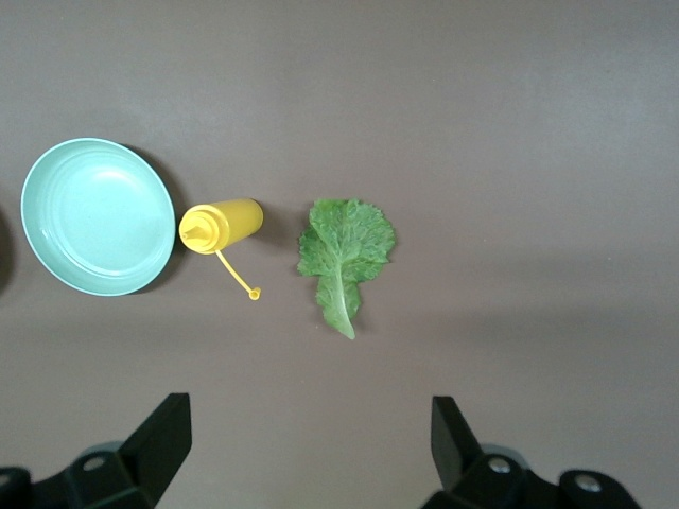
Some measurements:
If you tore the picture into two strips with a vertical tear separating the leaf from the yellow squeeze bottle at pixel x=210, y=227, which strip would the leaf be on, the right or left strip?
right
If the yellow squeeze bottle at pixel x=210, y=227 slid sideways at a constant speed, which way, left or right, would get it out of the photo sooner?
left
